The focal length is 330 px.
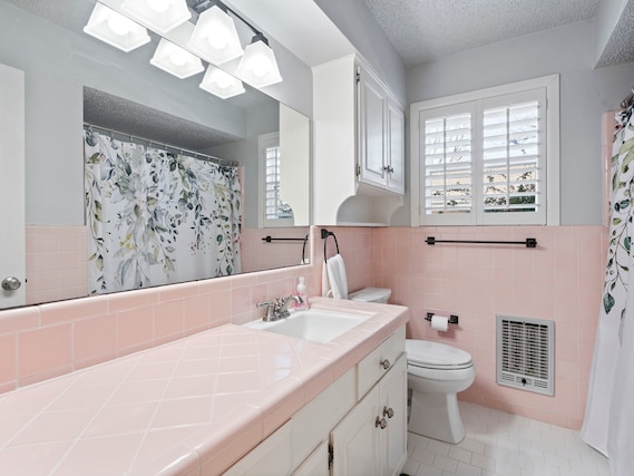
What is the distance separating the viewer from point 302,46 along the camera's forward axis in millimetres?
1623

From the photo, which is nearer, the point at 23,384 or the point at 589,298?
the point at 23,384

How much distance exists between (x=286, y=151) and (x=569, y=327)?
201 cm

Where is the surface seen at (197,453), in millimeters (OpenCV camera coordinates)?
(-186, 336, 506)

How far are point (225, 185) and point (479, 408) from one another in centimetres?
221

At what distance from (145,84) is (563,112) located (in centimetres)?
232

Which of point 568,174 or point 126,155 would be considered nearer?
point 126,155

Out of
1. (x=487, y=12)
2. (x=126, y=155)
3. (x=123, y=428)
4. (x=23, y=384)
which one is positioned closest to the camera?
(x=123, y=428)

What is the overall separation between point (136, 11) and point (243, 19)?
0.51 m

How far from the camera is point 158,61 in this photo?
3.50ft

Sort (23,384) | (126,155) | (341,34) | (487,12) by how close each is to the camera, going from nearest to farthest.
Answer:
(23,384)
(126,155)
(341,34)
(487,12)

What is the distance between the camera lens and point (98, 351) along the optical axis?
2.76ft

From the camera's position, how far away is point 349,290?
2.27 meters

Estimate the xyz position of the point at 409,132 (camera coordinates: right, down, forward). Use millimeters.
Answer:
(703, -806, 2496)

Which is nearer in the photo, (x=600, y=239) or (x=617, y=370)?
(x=617, y=370)

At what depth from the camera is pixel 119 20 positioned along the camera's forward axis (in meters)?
0.95

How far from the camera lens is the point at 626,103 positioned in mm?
1795

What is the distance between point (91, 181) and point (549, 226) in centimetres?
239

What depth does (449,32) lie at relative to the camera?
2.09 m

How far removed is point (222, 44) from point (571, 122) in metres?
2.07

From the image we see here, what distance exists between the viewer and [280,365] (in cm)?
83

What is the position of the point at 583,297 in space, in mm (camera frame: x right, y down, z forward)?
(1608, 357, 1995)

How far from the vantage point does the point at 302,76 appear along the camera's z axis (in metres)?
1.75
